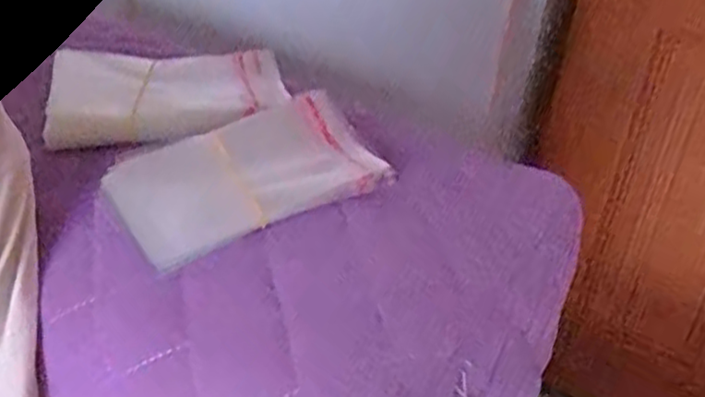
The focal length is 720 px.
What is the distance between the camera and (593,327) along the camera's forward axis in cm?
122.2

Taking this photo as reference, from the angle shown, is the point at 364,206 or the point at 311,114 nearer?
the point at 364,206

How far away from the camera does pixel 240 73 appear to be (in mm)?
355

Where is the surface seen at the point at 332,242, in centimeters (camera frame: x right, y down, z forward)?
(-0.7, 1.7, 27.1)

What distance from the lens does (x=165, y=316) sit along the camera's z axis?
0.246m

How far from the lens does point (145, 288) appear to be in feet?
0.838

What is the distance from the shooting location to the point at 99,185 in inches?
11.62

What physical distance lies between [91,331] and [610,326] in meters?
1.086

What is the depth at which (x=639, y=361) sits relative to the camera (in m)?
1.172

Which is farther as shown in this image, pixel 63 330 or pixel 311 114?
pixel 311 114

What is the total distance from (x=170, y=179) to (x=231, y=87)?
0.074 meters

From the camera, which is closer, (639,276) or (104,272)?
(104,272)

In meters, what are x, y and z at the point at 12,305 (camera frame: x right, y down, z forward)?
(-0.122, 0.038, 0.258)

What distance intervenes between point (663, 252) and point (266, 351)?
930 millimetres

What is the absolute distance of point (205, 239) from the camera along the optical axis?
267 millimetres

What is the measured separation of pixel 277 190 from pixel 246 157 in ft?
0.079

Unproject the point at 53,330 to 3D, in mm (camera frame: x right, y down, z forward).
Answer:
(-109, 48, 261)

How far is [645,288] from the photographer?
42.05 inches

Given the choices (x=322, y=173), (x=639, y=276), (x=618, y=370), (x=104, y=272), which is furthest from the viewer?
(x=618, y=370)

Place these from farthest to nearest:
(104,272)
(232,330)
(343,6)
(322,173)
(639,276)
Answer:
(639,276)
(343,6)
(322,173)
(104,272)
(232,330)

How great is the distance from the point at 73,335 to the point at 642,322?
1.043m

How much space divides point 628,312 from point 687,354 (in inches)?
4.06

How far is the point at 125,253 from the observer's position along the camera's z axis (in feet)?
0.876
